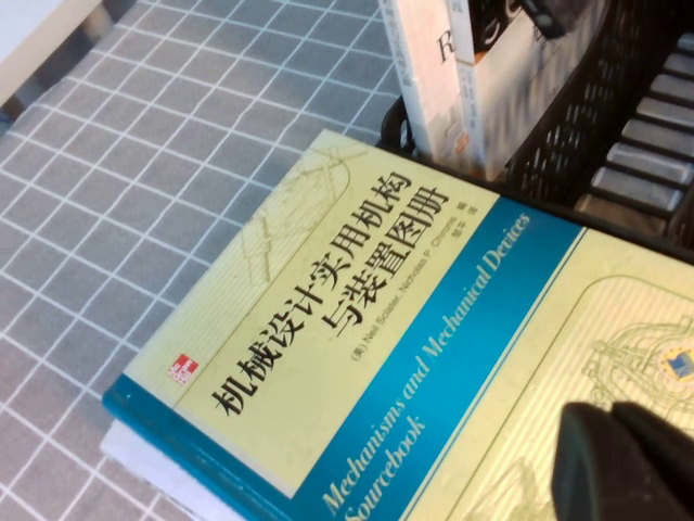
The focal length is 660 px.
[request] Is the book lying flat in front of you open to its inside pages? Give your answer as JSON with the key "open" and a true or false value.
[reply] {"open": false}
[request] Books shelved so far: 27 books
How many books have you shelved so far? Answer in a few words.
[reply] 27 books so far
[request] From the camera, how far is pixel <601, 359>? (in centimetres)
[reply] 27.6 cm
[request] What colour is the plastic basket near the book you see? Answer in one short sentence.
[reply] The basket is black.
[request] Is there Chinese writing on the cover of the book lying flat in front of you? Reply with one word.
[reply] Yes
[request] Tell which is farther away: pixel <53, 29> or the yellow book at <358, 338>.
[reply] pixel <53, 29>
